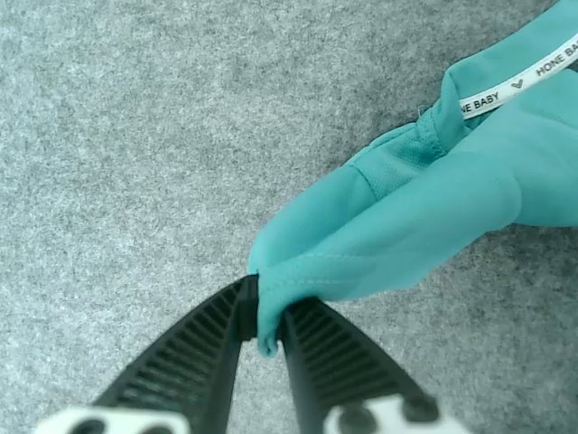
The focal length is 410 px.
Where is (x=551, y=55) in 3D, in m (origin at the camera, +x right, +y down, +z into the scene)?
(0.115, -0.071, 0.178)

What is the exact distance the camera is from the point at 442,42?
0.663ft

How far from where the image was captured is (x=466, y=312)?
213 millimetres

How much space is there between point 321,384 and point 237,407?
16.5cm

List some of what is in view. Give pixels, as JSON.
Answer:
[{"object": "teal shirt", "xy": [434, 199]}]

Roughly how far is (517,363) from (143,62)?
25.4cm

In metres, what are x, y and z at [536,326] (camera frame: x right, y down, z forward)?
(0.128, 0.056, 0.209)

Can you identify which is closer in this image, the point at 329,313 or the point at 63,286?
the point at 329,313

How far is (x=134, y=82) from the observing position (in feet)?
0.733

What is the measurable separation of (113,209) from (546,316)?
239 mm

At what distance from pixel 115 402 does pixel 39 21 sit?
23.2 cm

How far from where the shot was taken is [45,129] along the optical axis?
23.3cm

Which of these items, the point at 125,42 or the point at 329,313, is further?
the point at 125,42

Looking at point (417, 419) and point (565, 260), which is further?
point (565, 260)

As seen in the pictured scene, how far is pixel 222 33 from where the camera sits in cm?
21.5

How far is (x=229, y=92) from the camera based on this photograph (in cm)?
21.7

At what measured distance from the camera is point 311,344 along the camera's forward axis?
10.2 centimetres

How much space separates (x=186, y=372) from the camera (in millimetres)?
90
